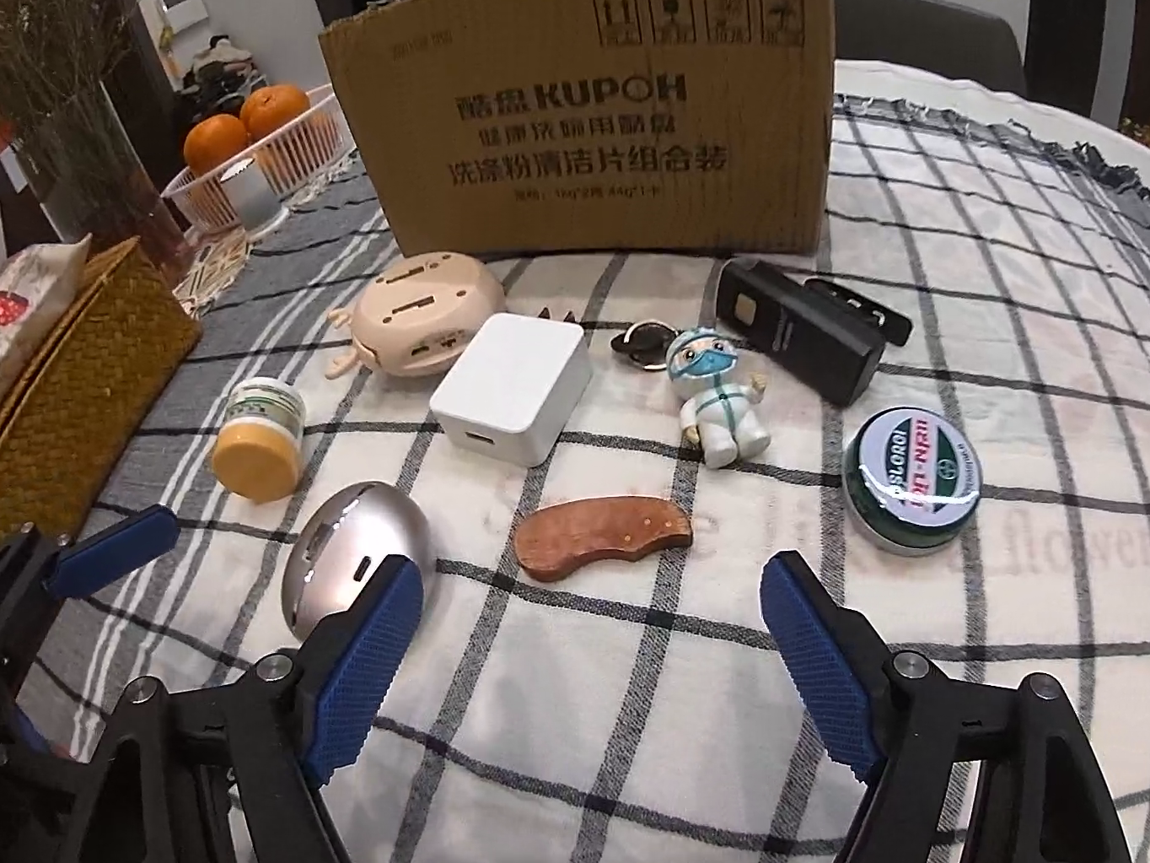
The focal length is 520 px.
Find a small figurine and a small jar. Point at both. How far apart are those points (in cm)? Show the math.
Small figurine: at (719, 420), depth ≈ 16.9 cm
Small jar: at (255, 454), depth ≈ 17.7 cm
Gap in the image plane ≈ 17.7 cm
Depth gap = 17.7 - 16.9 = 0.8 cm
Distance = √(gap in the image plane² + depth gap²) = √(17.7² + 0.8²) = 17.7 cm
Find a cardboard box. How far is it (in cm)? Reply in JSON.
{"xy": [645, 96], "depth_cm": 18.2}
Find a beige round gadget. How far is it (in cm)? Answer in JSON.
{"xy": [420, 313], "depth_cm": 20.3}
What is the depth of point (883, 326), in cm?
19.3
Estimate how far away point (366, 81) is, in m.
0.19
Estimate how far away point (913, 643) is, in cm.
12.5
